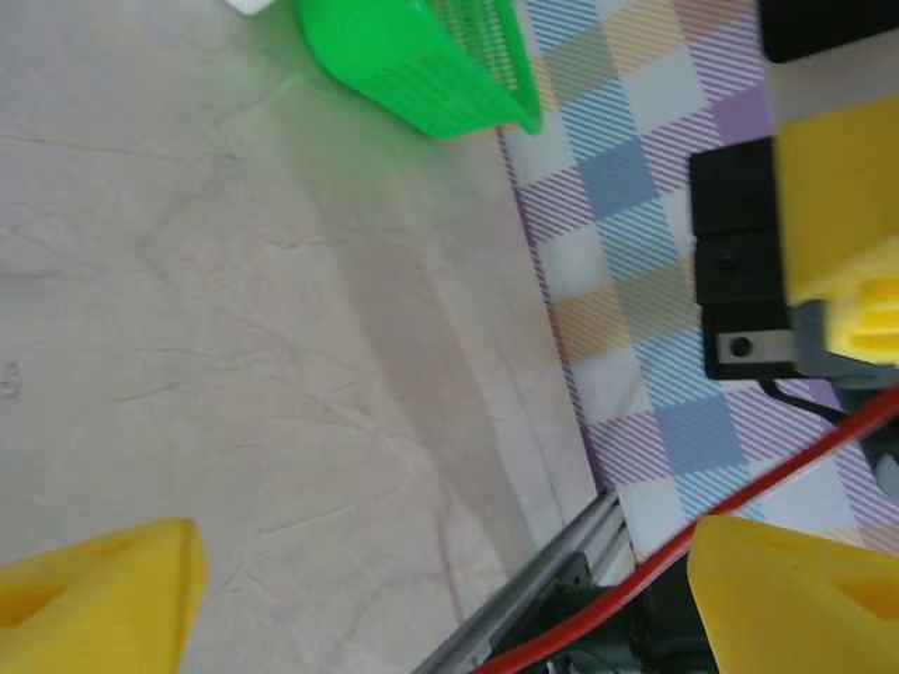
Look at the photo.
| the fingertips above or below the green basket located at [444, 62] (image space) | Below |
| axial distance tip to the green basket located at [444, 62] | 33.4 cm |
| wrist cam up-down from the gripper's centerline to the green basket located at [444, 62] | Up: 7.8 cm |
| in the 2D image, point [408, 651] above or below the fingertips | Below |
